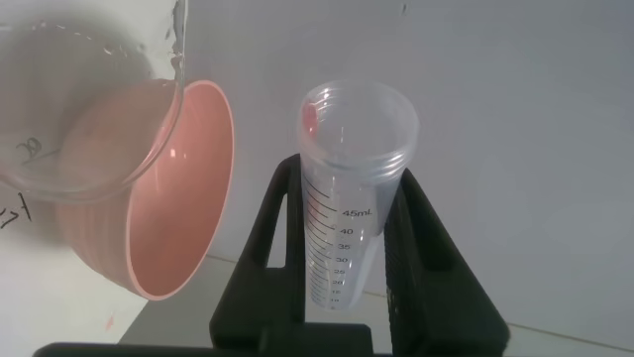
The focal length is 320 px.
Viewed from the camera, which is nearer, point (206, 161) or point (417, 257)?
point (417, 257)

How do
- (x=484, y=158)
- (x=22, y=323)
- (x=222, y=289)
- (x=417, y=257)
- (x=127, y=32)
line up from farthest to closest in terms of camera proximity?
(x=222, y=289), (x=484, y=158), (x=127, y=32), (x=22, y=323), (x=417, y=257)

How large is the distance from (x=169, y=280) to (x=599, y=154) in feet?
1.274

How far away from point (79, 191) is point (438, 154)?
287mm

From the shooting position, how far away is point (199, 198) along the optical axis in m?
0.282

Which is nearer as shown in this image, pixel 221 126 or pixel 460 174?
pixel 221 126

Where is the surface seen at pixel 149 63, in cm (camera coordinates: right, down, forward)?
(-13.3, -9.5, 25.7)

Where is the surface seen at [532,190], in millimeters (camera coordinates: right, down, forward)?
(221, 9, 324)

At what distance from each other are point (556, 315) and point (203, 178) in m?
0.464

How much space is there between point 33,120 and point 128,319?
8.65 inches

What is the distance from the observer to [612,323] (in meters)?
0.406

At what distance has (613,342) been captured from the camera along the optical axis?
42.3 cm

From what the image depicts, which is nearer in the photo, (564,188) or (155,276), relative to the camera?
(155,276)

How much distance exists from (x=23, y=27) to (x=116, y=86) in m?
0.071

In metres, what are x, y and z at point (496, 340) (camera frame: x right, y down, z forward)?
(0.036, 0.031, 0.062)

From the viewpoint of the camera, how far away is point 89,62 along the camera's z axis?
0.200 metres

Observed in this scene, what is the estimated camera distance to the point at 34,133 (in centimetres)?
17.4

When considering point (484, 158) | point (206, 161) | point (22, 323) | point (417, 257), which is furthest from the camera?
point (484, 158)

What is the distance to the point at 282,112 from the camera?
30.9 centimetres

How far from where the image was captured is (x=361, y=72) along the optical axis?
28.3cm

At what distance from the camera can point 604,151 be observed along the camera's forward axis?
29.5 centimetres

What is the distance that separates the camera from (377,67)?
0.279 m

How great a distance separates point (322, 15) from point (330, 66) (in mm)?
41
